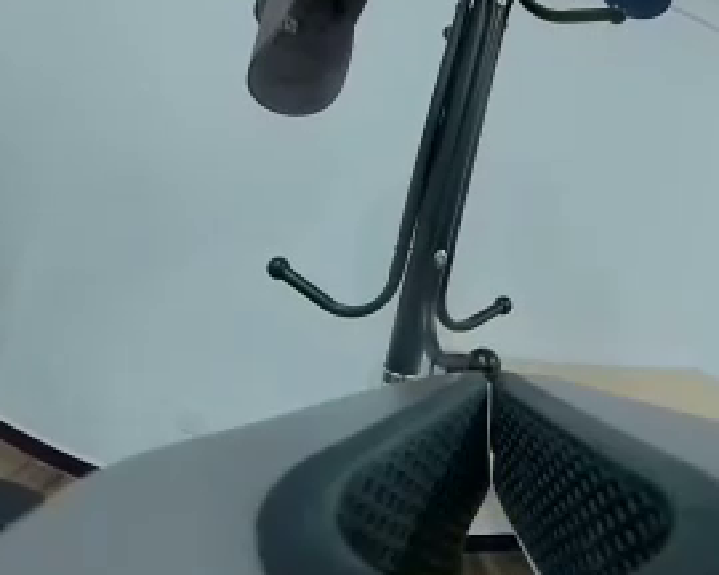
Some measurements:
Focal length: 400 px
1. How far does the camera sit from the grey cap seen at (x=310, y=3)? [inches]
About 16.4 inches from the camera.
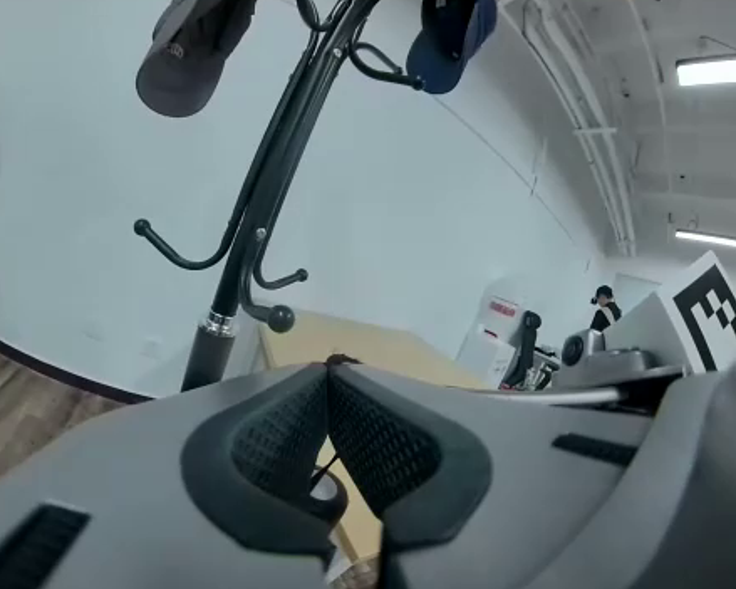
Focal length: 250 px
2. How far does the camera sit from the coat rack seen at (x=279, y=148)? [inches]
About 9.9 inches from the camera.
